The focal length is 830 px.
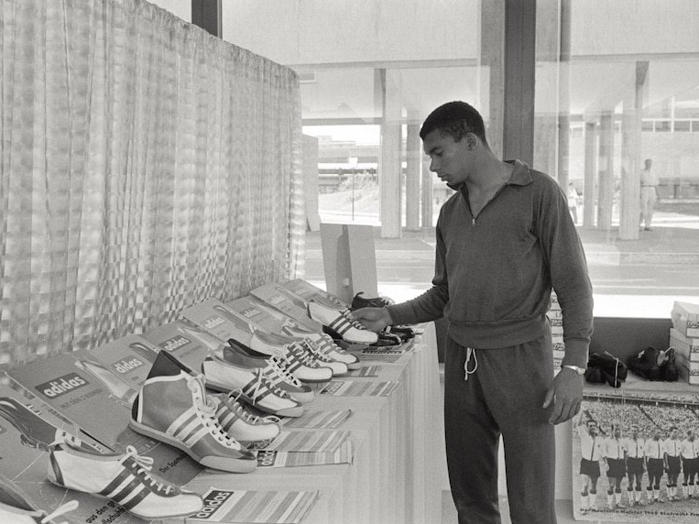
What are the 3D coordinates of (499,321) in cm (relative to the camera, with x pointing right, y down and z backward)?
(40, 16, -221)

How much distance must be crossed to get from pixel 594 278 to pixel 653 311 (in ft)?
0.96

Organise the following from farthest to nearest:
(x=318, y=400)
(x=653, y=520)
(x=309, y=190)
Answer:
(x=309, y=190)
(x=653, y=520)
(x=318, y=400)

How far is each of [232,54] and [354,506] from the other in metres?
1.76

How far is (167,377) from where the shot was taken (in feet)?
4.77

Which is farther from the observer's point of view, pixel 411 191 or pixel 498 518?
pixel 411 191

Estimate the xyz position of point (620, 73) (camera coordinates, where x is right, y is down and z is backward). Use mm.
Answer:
(1175, -816, -3605)

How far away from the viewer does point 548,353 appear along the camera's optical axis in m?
2.25

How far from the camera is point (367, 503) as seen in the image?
1.65 metres

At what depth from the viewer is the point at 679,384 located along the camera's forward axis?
11.0ft

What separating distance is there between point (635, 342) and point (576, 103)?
1.08 m

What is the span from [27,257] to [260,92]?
1501 millimetres

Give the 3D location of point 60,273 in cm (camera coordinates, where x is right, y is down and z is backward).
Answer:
(-66, 3, -188)

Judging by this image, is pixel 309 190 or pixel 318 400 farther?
pixel 309 190

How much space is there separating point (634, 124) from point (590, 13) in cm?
52

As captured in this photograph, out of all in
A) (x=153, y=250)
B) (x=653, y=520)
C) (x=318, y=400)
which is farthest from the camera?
(x=653, y=520)

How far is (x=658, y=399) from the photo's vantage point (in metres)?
3.33

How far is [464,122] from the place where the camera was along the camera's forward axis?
2218mm

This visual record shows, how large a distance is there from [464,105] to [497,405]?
82 cm

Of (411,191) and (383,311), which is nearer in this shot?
(383,311)

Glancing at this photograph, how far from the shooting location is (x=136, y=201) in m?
2.22

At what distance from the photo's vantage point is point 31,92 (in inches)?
68.3

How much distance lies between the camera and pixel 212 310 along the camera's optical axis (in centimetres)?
238
